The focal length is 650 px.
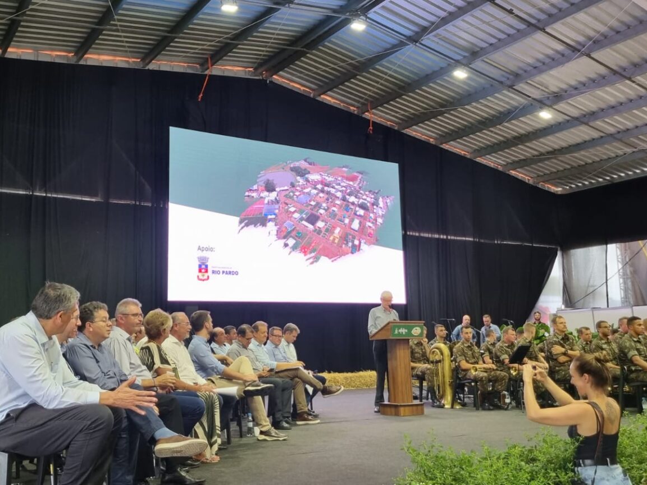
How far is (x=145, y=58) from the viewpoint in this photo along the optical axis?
31.2ft

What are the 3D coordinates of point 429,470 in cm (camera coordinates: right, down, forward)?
(50, 107, 309)

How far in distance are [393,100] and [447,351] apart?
18.0 ft

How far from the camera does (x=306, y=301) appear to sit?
10.3m

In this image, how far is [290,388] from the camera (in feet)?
20.7

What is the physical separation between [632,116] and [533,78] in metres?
2.48

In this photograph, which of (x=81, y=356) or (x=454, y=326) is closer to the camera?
(x=81, y=356)

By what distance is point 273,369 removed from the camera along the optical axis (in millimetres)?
6548

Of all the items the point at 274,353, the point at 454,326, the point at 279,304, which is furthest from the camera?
the point at 454,326

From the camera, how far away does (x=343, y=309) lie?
37.9ft

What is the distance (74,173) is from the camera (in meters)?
8.91

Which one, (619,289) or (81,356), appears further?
(619,289)

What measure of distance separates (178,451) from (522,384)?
6.30 m

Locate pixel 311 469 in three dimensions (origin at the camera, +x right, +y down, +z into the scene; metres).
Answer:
(-0.08, 1.45, 4.16)

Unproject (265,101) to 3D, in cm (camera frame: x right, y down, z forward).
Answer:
(-99, -240, 1102)

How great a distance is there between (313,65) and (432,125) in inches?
121

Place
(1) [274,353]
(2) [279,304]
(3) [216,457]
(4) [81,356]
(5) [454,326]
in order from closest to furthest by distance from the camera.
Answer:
(4) [81,356], (3) [216,457], (1) [274,353], (2) [279,304], (5) [454,326]

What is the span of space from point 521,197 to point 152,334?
12260 mm

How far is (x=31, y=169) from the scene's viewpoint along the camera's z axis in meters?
8.50

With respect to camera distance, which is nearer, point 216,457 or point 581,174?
point 216,457

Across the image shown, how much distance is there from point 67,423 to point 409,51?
897 centimetres

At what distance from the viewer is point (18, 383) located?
2.49m

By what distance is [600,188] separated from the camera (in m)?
15.8
